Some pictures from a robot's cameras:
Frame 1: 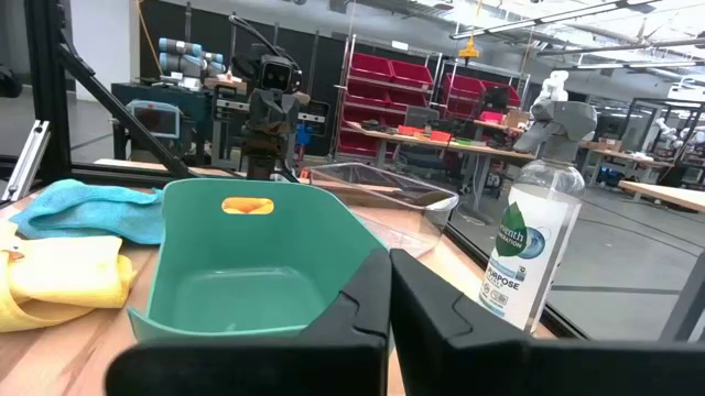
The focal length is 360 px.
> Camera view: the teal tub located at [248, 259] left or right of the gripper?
left
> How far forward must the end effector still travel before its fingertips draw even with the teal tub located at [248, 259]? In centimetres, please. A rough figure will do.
about 29 cm
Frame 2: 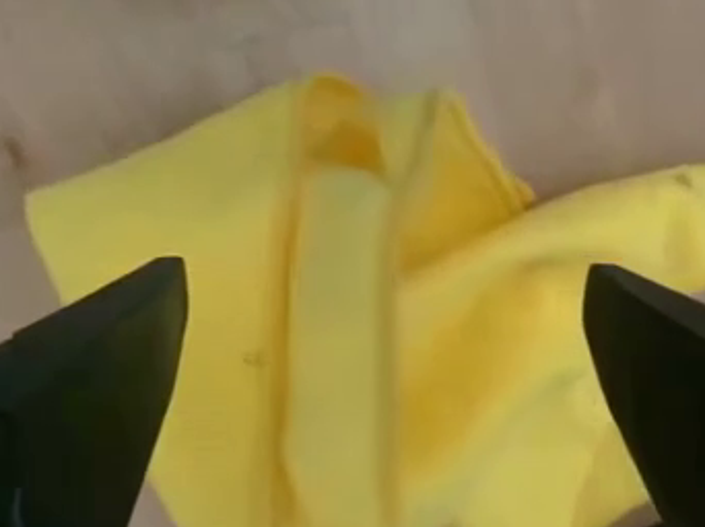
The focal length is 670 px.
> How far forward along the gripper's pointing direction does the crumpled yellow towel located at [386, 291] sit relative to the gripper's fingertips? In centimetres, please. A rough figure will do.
about 9 cm
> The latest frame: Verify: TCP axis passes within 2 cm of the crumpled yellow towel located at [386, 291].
no
